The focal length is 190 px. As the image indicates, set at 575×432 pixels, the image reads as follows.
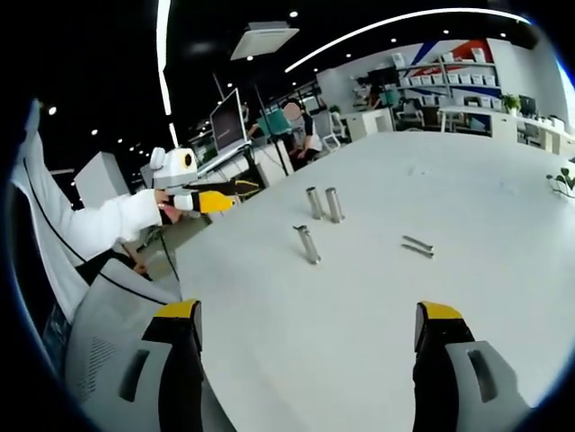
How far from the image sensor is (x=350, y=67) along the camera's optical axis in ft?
12.711

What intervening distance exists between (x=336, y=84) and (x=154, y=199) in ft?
18.579

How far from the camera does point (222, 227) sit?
529 millimetres

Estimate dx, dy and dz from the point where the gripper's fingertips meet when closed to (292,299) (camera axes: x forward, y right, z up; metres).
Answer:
(0.113, -0.013, -0.041)

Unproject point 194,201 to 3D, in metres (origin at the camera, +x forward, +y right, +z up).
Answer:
(0.216, -0.133, 0.025)

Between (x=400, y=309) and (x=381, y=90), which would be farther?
(x=381, y=90)

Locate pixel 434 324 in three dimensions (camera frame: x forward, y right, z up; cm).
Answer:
(6.1, 6.1, -4.7)

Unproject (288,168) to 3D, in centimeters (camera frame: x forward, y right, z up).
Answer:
(227.6, -12.7, 64.0)

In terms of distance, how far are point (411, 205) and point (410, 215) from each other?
0.035 m

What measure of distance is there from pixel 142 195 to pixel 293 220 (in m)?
0.319

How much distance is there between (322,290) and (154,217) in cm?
30.4

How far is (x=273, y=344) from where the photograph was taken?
0.611ft

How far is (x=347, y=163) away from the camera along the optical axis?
2.106 feet

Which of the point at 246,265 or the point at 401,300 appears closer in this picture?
the point at 401,300

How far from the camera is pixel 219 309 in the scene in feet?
0.842

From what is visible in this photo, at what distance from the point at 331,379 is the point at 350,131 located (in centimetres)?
375.2

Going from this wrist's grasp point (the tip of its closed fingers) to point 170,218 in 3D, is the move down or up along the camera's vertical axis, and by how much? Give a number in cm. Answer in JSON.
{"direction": "up", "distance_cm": 6.7}

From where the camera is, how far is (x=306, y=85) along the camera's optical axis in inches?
177.18

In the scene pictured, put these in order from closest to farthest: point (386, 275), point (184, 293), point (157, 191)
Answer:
point (386, 275) → point (157, 191) → point (184, 293)

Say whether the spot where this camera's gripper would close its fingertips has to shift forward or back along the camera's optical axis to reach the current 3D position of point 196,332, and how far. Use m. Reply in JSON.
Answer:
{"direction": "back", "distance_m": 0.050}

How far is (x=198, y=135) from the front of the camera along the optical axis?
4.052 meters

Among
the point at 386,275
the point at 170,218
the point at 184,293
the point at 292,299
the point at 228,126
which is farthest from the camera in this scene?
the point at 228,126

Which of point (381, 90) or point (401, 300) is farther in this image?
point (381, 90)

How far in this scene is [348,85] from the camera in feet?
13.762

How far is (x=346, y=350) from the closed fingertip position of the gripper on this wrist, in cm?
8.5

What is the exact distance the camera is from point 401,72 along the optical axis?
3.372 metres

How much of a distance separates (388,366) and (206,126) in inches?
209.77
